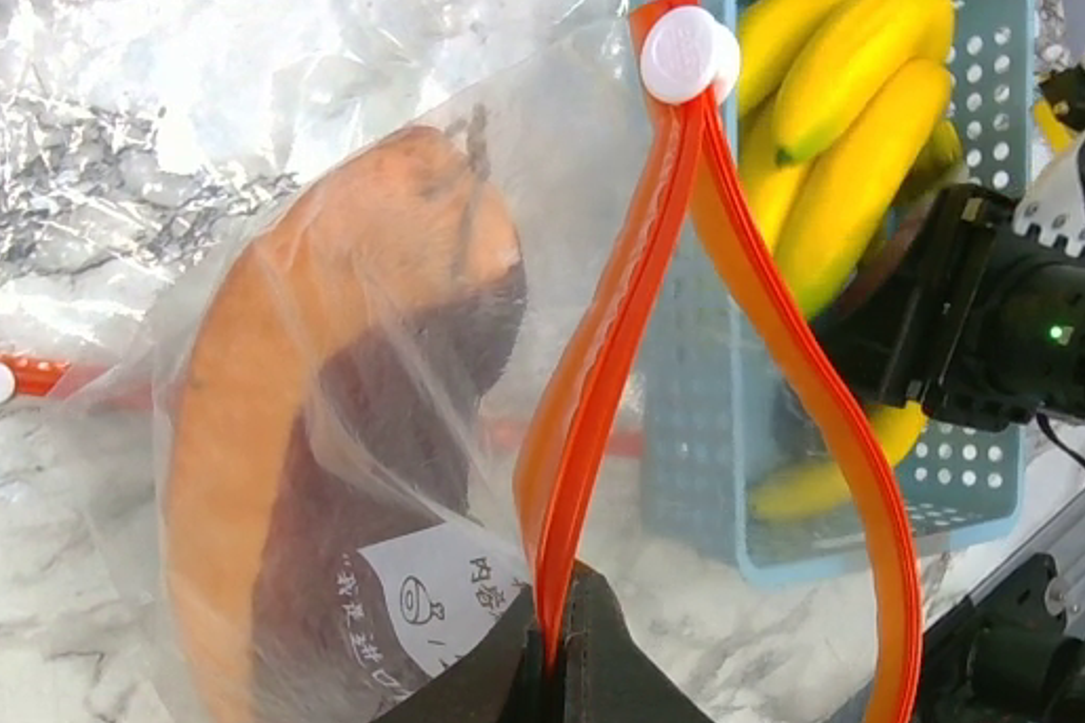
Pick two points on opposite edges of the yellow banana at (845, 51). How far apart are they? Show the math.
True size: about 3.5 cm
Edges: (823, 22), (875, 91)
Apparent size = sqrt((875 - 823)^2 + (91 - 22)^2) = 86 px
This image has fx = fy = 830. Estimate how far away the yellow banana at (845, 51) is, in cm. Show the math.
Distance = focal length * true size / apparent size = 830 * 3.5 / 86 = 33.8 cm
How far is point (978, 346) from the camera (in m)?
0.34
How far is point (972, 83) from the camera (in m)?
0.43
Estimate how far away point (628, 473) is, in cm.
41.5
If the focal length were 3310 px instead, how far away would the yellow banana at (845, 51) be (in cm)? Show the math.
Distance = focal length * true size / apparent size = 3310 * 3.5 / 86 = 134.7 cm
